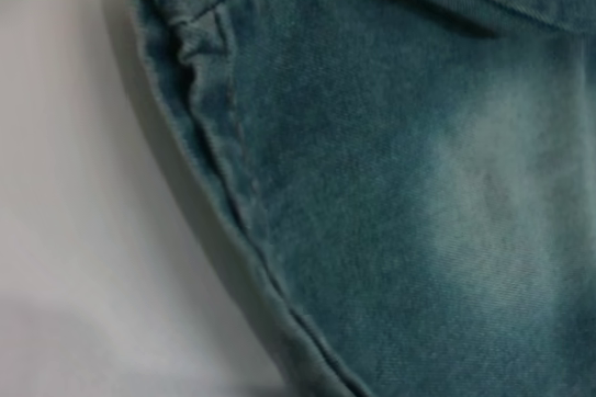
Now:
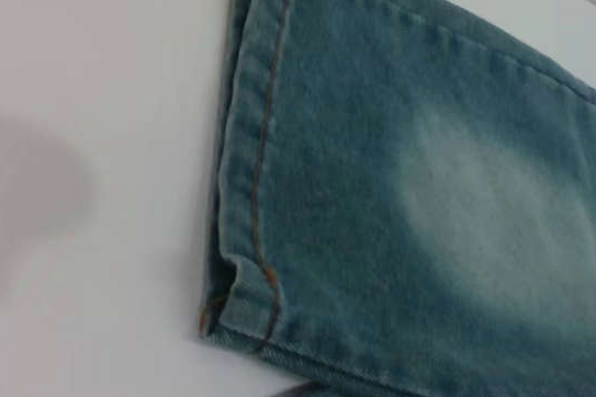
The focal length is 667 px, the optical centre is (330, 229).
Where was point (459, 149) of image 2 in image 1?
out of view
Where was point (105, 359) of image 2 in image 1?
out of view
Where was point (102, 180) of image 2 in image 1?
out of view
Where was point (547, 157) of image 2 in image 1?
out of view
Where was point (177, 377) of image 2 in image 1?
out of view
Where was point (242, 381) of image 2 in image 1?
out of view
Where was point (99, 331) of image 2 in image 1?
out of view
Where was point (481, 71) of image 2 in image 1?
out of view
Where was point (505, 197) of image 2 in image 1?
out of view
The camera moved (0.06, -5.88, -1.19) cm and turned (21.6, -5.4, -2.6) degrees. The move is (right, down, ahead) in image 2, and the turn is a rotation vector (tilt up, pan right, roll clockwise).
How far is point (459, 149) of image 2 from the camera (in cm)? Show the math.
Same point in image 1: out of view, so can't triangulate
Estimated depth ≈ 30.0 cm
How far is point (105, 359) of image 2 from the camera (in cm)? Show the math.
Same point in image 1: out of view, so can't triangulate
Estimated depth ≈ 17.9 cm
